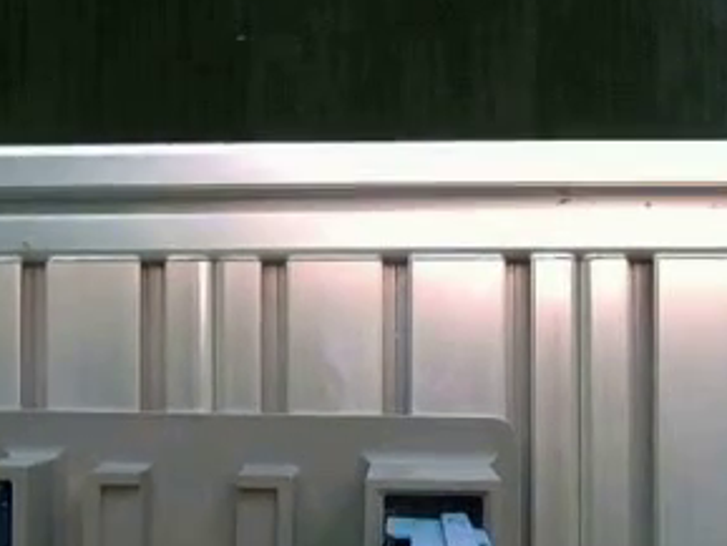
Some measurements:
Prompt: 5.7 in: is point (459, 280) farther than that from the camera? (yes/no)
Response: yes

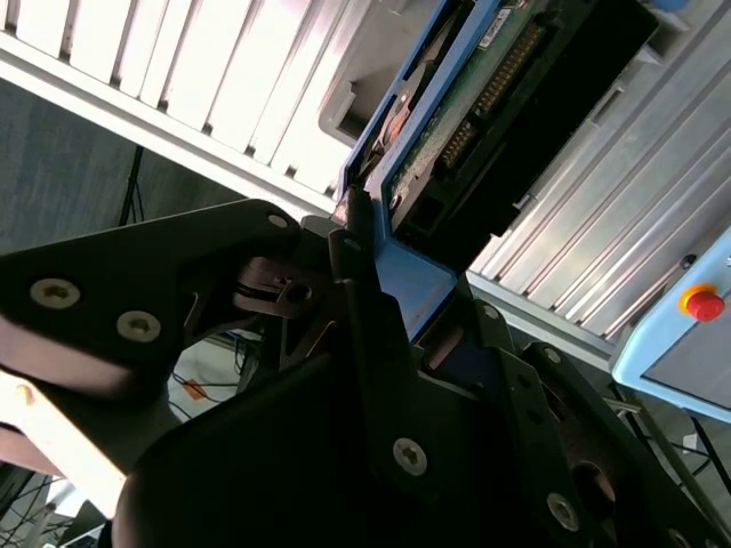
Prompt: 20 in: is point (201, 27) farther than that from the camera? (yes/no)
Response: no

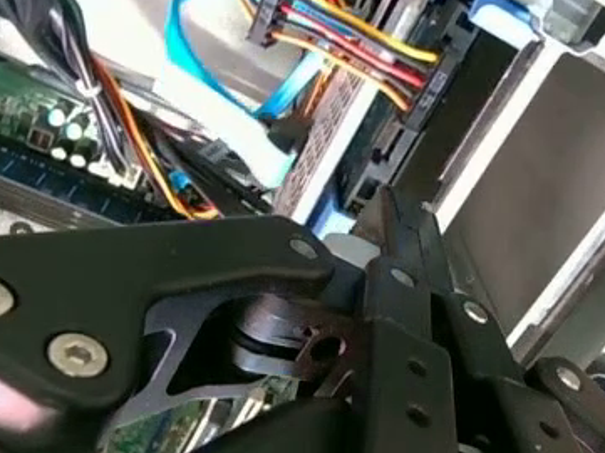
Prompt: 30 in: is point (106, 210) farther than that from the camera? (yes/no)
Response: no

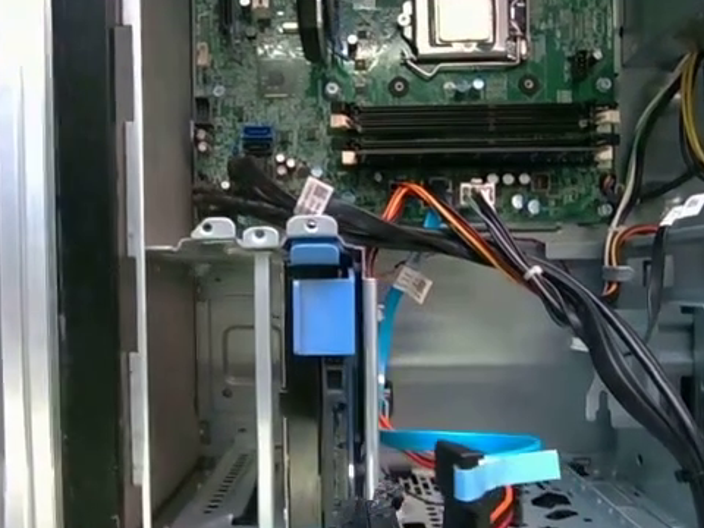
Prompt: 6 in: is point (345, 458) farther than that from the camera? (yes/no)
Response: yes

